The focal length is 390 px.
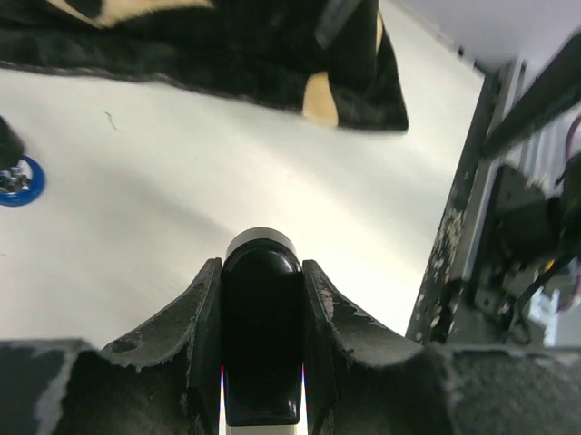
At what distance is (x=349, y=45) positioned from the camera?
0.355m

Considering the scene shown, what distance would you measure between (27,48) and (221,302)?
0.286 m

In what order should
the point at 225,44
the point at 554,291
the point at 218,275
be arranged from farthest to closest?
the point at 554,291
the point at 225,44
the point at 218,275

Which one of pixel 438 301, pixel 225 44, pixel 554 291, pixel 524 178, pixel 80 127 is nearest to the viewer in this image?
pixel 80 127

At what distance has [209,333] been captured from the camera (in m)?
0.089

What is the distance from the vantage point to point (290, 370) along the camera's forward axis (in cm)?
12.8

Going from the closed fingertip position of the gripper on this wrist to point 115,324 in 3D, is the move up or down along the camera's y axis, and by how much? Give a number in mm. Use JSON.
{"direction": "down", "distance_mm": 53}

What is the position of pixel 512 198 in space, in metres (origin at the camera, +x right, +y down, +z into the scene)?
(0.253, -0.021, 0.459)

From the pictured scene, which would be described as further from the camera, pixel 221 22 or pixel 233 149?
pixel 233 149

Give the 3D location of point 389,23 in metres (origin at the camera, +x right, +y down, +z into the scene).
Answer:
(0.123, -0.243, 0.495)

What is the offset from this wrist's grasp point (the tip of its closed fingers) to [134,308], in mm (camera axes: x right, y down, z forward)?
(-98, 44, 117)

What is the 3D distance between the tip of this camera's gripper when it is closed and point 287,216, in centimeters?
19.3

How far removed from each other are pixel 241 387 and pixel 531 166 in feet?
1.683

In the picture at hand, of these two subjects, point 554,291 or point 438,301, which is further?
point 554,291

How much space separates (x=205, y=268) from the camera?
5.12 inches

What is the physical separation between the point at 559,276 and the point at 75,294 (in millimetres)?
495

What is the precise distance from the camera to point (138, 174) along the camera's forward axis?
0.976 feet

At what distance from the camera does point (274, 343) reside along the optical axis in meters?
0.126

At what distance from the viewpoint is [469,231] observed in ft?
1.429

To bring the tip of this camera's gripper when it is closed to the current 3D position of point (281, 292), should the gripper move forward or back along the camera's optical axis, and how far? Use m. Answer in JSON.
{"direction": "back", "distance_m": 0.023}

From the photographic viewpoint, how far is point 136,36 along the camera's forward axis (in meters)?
0.309

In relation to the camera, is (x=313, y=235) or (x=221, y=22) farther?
(x=313, y=235)

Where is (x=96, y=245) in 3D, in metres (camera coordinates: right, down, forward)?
(-0.137, 0.020, 0.268)

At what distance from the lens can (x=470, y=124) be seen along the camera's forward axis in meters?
0.502

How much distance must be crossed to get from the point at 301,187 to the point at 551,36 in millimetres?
459

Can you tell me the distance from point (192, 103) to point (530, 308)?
39.8 cm

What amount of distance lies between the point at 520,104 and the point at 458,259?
0.919ft
